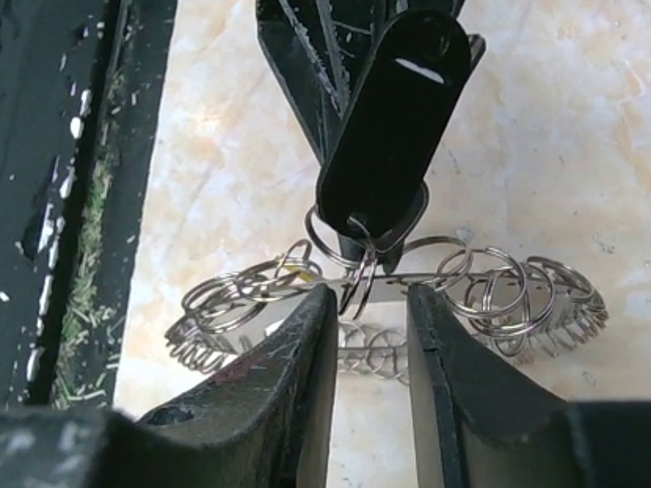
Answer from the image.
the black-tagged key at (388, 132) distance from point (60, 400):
0.263 meters
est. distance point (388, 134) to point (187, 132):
0.225 meters
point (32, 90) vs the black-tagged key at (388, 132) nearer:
The black-tagged key at (388, 132)
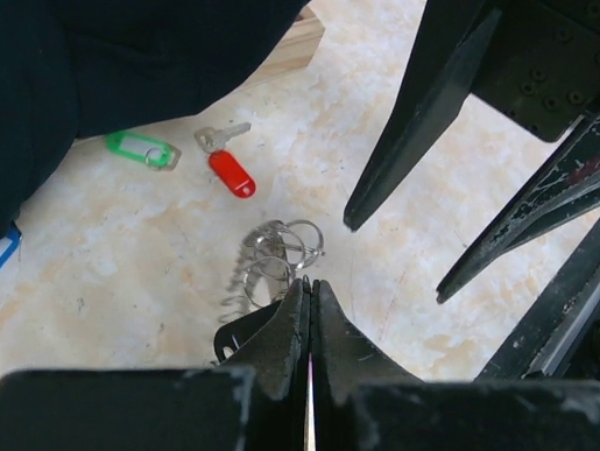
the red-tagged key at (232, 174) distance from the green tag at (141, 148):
0.073 meters
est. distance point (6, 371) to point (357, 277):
0.253 meters
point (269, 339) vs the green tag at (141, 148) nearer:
Point (269, 339)
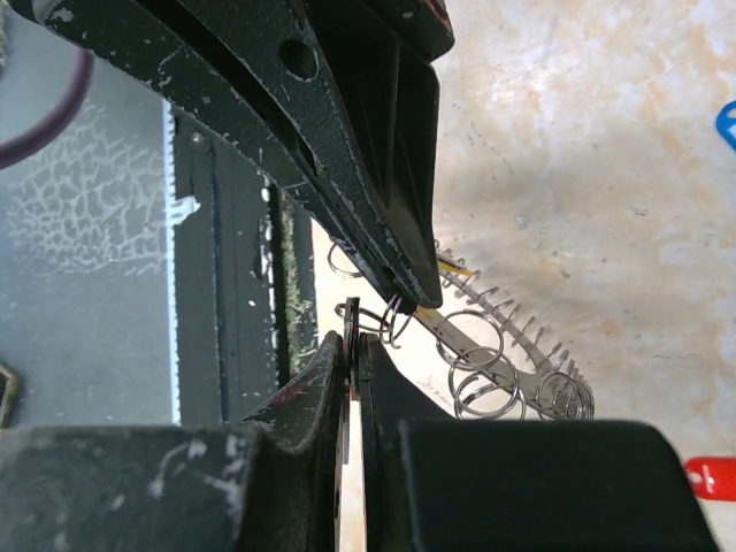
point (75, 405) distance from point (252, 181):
0.334 meters
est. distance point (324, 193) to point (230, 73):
0.038 meters
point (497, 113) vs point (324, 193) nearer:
Point (324, 193)
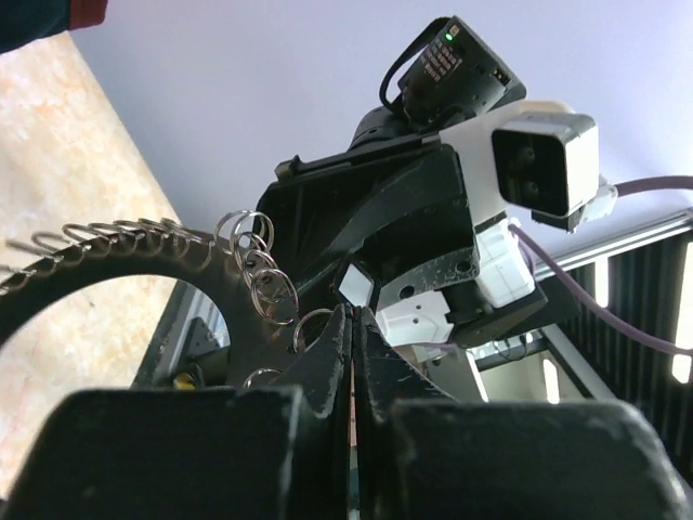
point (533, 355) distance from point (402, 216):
4.747 meters
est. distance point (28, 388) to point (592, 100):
0.869 meters
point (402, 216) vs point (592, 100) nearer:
Point (402, 216)
